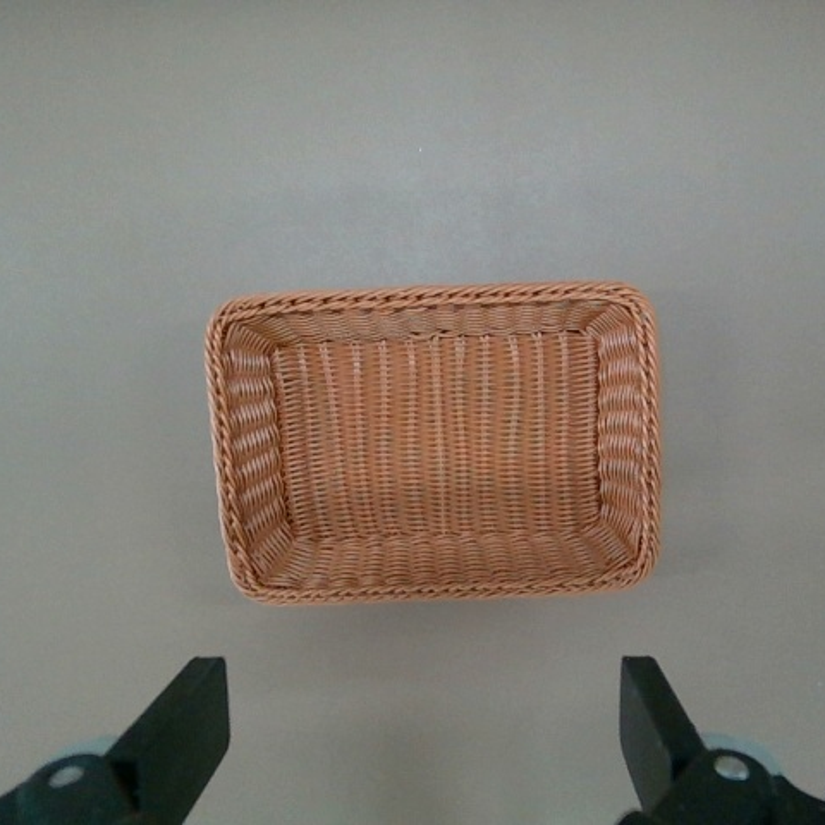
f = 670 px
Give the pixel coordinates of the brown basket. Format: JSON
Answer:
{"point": [428, 298]}
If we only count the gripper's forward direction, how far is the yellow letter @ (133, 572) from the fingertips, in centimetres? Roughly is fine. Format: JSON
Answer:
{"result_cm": null}
